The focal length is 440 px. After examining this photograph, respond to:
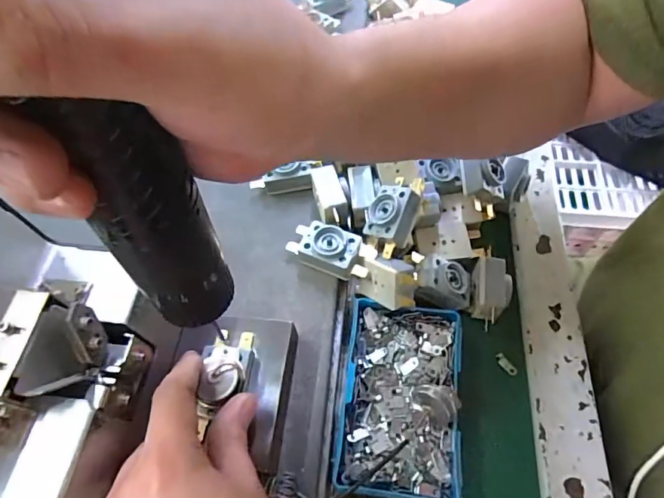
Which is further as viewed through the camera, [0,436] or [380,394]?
[380,394]

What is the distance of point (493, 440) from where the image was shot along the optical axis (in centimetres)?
28.2

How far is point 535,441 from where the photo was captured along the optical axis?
0.272 metres

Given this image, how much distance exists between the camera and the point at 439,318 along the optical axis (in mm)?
293

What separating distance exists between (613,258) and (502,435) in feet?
0.537

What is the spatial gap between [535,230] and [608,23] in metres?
0.158

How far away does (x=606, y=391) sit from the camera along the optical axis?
0.998 feet

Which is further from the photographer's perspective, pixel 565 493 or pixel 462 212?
pixel 462 212

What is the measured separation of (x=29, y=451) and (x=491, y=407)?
257mm

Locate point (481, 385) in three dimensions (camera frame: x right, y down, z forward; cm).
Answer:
(10.1, 9.3, 29.7)

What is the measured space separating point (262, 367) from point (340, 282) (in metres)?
0.081

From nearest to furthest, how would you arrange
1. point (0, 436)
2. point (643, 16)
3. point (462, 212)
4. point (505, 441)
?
point (0, 436), point (643, 16), point (505, 441), point (462, 212)

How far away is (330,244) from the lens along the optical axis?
0.292 meters

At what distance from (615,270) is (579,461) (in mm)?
144

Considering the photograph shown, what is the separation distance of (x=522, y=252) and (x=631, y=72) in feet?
0.469

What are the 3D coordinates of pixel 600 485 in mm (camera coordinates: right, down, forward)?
(157, 139, 257)

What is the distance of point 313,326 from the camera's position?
0.286 m

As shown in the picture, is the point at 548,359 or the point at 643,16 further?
the point at 548,359

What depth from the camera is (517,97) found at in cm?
22.2

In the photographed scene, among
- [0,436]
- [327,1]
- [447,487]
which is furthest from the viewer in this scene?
[327,1]

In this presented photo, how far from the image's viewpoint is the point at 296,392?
0.875 feet

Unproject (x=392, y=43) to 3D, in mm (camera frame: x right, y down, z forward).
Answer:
(22, -74, 159)

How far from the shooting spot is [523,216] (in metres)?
0.350
